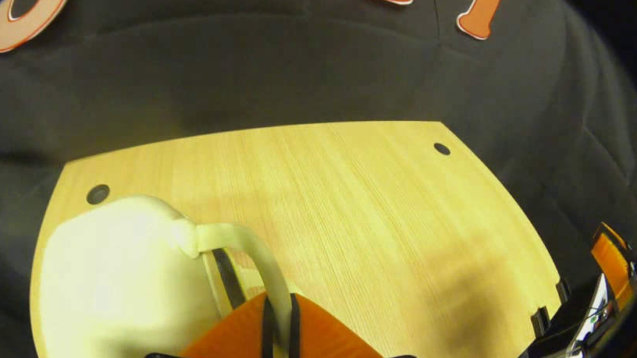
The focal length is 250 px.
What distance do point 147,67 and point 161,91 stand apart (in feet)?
0.200

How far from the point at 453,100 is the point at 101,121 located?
913mm

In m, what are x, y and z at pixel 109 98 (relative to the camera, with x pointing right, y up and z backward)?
(-0.342, 0.166, -0.286)

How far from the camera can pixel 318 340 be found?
8.8 cm

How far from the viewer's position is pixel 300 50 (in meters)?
0.377

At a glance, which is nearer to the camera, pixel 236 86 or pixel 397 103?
pixel 236 86

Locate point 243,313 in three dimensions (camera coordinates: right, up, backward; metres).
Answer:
(-0.037, -0.080, -0.107)

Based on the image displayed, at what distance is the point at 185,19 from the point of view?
0.251 metres

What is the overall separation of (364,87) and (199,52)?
34.5cm

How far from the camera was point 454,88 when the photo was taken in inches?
24.55

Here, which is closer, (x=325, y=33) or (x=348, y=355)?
(x=348, y=355)

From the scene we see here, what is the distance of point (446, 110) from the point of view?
0.704 m

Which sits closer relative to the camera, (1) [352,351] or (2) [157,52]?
(1) [352,351]

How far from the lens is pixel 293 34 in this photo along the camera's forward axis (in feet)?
1.132

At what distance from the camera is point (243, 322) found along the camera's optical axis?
0.098 metres

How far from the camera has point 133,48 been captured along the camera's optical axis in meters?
0.243

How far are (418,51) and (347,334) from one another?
0.596 m
